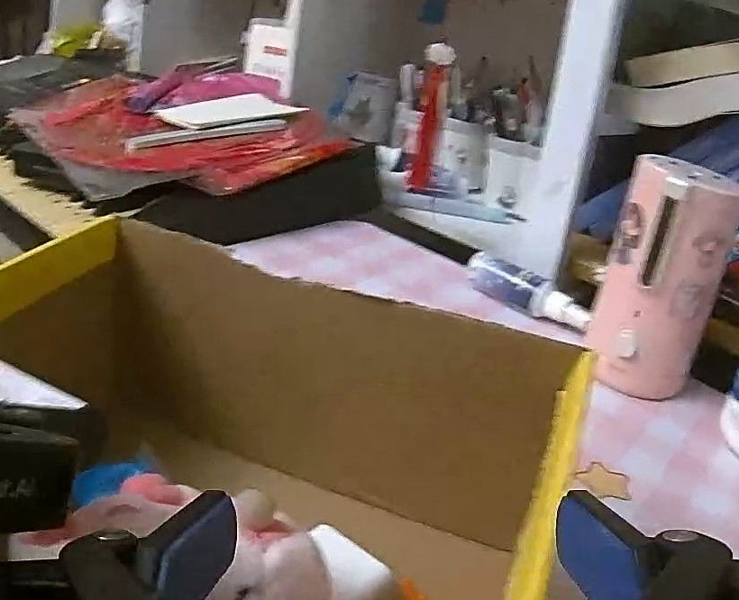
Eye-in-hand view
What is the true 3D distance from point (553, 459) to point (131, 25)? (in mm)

1213 millimetres

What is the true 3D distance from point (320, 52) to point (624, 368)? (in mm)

586 millimetres

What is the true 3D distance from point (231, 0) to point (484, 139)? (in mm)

621 millimetres

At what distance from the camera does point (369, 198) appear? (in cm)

73.2 centimetres

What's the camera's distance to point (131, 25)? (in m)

1.149 metres

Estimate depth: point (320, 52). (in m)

0.837 metres

